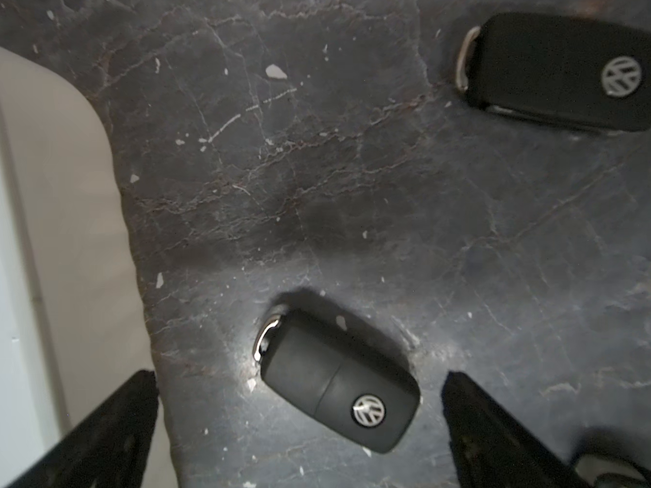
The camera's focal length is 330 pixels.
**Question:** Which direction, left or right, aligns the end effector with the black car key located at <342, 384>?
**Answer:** right

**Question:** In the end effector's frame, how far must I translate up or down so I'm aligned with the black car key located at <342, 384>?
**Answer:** down: 3.3 cm

